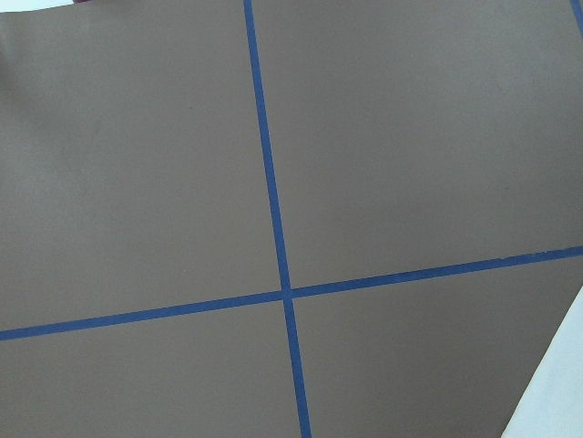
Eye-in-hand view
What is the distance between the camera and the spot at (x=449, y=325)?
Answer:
44.1 cm
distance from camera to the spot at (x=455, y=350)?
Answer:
43.6 cm
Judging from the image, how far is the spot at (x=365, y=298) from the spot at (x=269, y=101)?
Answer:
25.2 cm
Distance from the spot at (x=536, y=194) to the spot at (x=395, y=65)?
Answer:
21.8 cm
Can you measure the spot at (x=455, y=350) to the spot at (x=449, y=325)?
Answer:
2.6 cm
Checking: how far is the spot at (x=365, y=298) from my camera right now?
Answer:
45.0 cm
